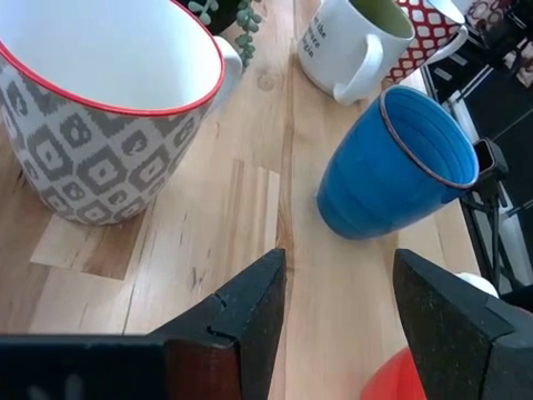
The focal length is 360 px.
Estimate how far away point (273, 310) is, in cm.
8.3
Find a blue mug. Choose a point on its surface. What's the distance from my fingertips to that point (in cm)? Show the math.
Where the fingertips would meet: pixel (345, 266), depth: about 11.0 cm
Blue mug: pixel (400, 167), depth: about 21.6 cm
Forward = object depth - fingertip depth = 21.6 - 11.0 = 10.6 cm
Right of the fingertips: about 4.3 cm
Down from the fingertips: about -4.1 cm
Total distance = sqrt(forward^2 + right^2 + down^2) = sqrt(10.6^2 + 4.3^2 + (-4.1)^2) = 12.2 cm
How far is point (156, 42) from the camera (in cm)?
17.4
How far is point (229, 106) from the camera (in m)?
0.308
